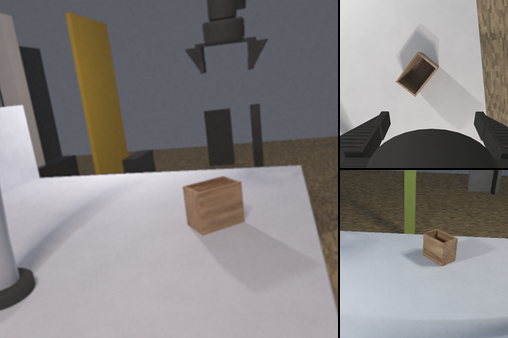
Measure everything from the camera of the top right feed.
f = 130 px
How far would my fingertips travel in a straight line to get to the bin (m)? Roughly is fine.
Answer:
0.29 meters, roughly.
